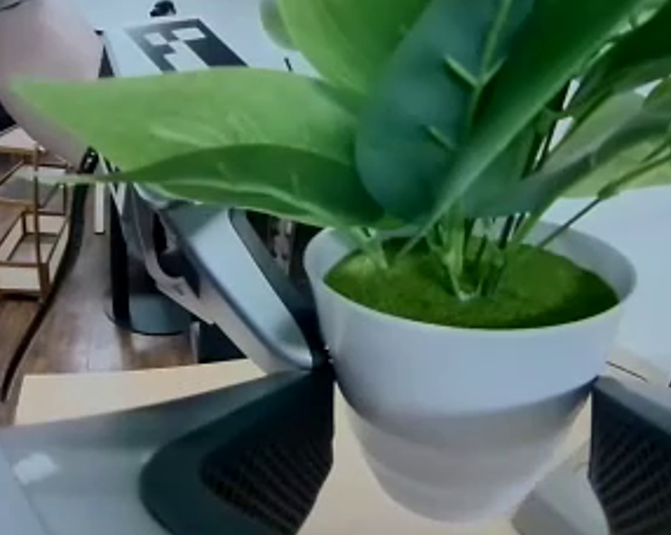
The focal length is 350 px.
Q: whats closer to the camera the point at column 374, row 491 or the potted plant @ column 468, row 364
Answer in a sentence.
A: Between the point at column 374, row 491 and the potted plant @ column 468, row 364, the one that comes first in depth is the potted plant @ column 468, row 364.
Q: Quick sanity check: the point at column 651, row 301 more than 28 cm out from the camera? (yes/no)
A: Yes.
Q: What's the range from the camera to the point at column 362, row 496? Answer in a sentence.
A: The point at column 362, row 496 appears at a camera distance of 33.3 cm.
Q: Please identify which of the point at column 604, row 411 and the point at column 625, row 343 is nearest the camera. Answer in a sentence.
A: Weighing the point at column 604, row 411 against the point at column 625, row 343 for camera distance, the nearer is the point at column 604, row 411.
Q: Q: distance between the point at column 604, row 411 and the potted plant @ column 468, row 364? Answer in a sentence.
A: The Euclidean distance from the point at column 604, row 411 to the potted plant @ column 468, row 364 measures 4.0 cm.
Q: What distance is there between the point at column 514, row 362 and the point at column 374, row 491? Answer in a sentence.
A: Going straight from the point at column 514, row 362 to the point at column 374, row 491 covers 34.5 cm.
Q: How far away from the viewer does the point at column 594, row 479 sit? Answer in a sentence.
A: The point at column 594, row 479 sits 6.9 cm from the camera.
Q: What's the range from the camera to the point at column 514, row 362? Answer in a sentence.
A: From the viewpoint of this photo, the point at column 514, row 362 is 6.1 cm away.
